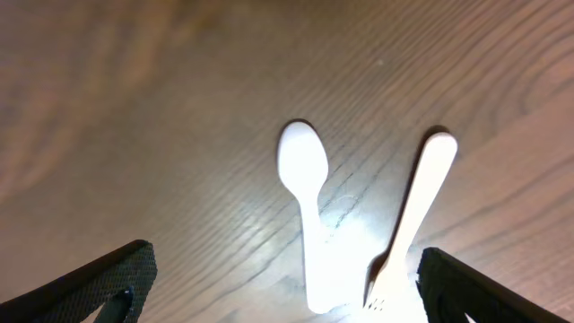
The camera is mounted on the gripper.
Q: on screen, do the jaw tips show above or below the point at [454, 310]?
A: Above
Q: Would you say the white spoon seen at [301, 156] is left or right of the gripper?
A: Right
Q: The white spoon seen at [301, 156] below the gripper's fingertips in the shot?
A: No
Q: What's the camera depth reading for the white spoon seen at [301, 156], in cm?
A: 20.2 cm
